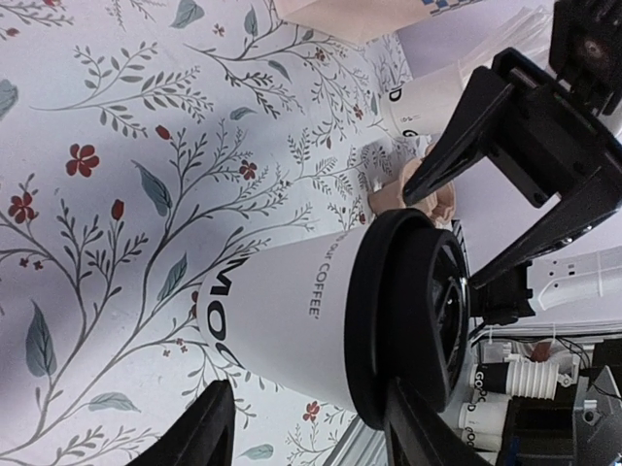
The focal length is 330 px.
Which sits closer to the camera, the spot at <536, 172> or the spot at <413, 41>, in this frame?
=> spot at <536, 172>
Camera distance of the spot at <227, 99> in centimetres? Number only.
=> 19.8
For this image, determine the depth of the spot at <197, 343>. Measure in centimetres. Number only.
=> 16.5
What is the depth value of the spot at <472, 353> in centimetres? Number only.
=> 68.9
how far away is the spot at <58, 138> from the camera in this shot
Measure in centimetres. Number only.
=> 11.6
